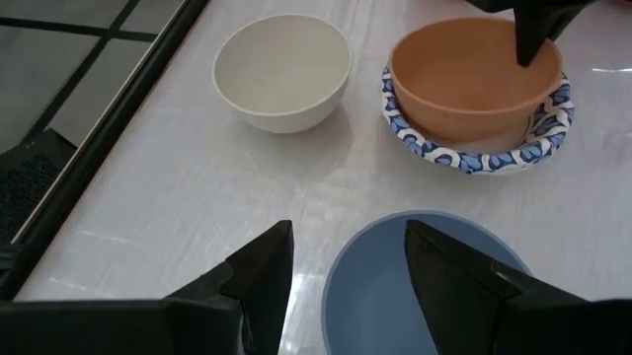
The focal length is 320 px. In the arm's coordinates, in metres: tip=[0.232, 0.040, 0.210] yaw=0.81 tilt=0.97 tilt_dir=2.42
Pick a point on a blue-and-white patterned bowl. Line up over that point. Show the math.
Blue-and-white patterned bowl: pixel (464, 159)
Where the gripper would land: (345, 330)
Error right in the image ≈ 0.109 m
Error up in the image ≈ 0.128 m
Image right, in the arm's axes = (cos(yaw), sin(yaw)) = (cos(0.81), sin(0.81)) = (0.689, 0.724)
Image up, in the arm's axes = (-sin(yaw), cos(yaw)) = (-0.724, 0.689)
Move = error right × image right + error up × image up = 0.109 × (0.689, 0.724) + 0.128 × (-0.724, 0.689) = (-0.018, 0.167) m
New position = tip + move = (0.232, 0.040) + (-0.018, 0.167) = (0.214, 0.207) m
Length of the move = √((-0.018)² + 0.167²) = 0.168 m
Lined up before moving (within 0.02 m)? 0.168 ≥ 0.02, so no
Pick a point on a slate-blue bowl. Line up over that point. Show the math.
Slate-blue bowl: pixel (377, 291)
Where the gripper would land: (345, 330)
Error right in the image ≈ 0.028 m
Error up in the image ≈ 0.032 m
Image right, in the arm's axes = (cos(yaw), sin(yaw)) = (cos(0.81), sin(0.81)) = (0.689, 0.724)
Image up, in the arm's axes = (-sin(yaw), cos(yaw)) = (-0.724, 0.689)
Move = error right × image right + error up × image up = 0.028 × (0.689, 0.724) + 0.032 × (-0.724, 0.689) = (-0.004, 0.042) m
New position = tip + move = (0.232, 0.040) + (-0.004, 0.042) = (0.228, 0.082) m
Length of the move = √((-0.004)² + 0.042²) = 0.042 m
Lined up before moving (within 0.02 m)? 0.042 ≥ 0.02, so no
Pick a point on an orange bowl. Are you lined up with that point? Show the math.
Orange bowl: pixel (474, 73)
Where the gripper would land: (345, 330)
Error right in the image ≈ 0.154 m
Error up in the image ≈ 0.253 m
Image right, in the arm's axes = (cos(yaw), sin(yaw)) = (cos(0.81), sin(0.81)) = (0.689, 0.724)
Image up, in the arm's axes = (-sin(yaw), cos(yaw)) = (-0.724, 0.689)
Move = error right × image right + error up × image up = 0.154 × (0.689, 0.724) + 0.253 × (-0.724, 0.689) = (-0.077, 0.286) m
New position = tip + move = (0.232, 0.040) + (-0.077, 0.286) = (0.155, 0.326) m
Length of the move = √((-0.077)² + 0.286²) = 0.296 m
Lined up (within 0.02 m)? 0.296 ≥ 0.02, so no
